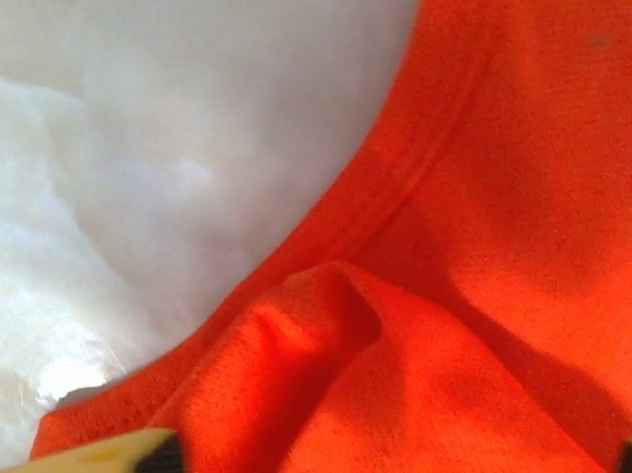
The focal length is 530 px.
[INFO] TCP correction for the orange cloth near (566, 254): right 39 millimetres / up 21 millimetres
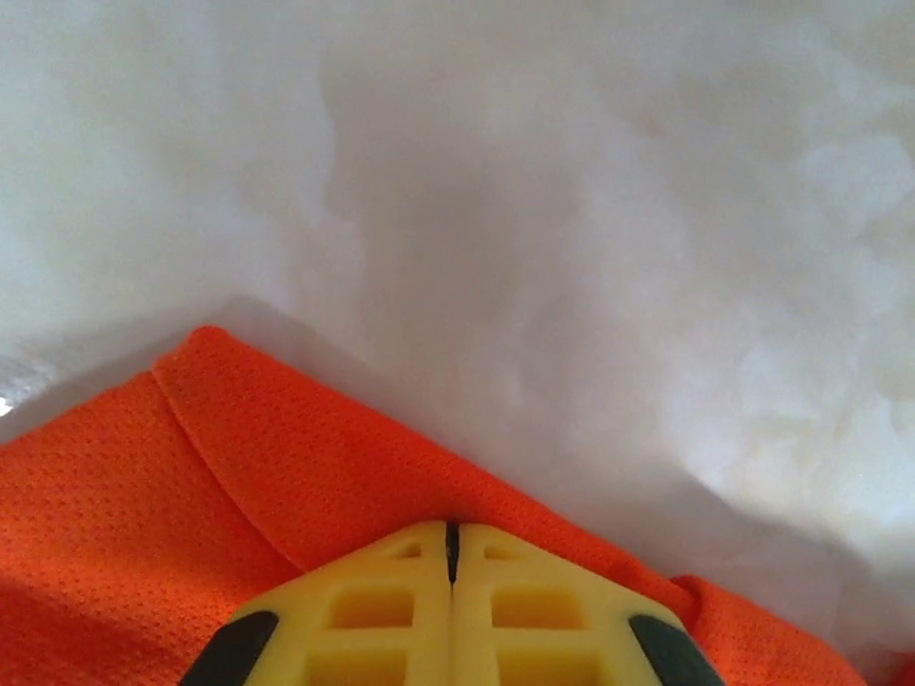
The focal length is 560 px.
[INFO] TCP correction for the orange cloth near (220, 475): left 33 millimetres / up 20 millimetres
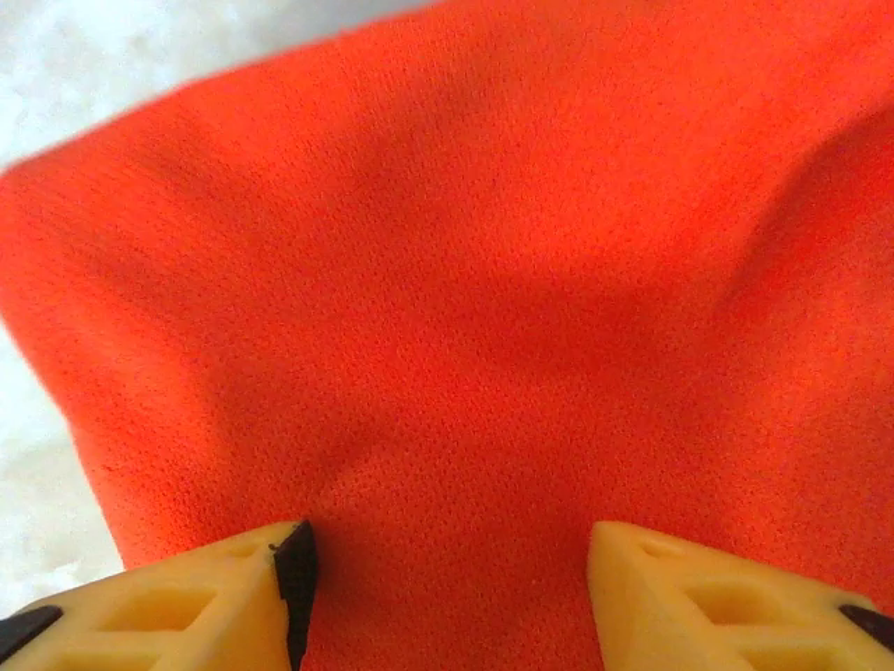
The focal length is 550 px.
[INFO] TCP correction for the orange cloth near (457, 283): right 2 millimetres / up 35 millimetres
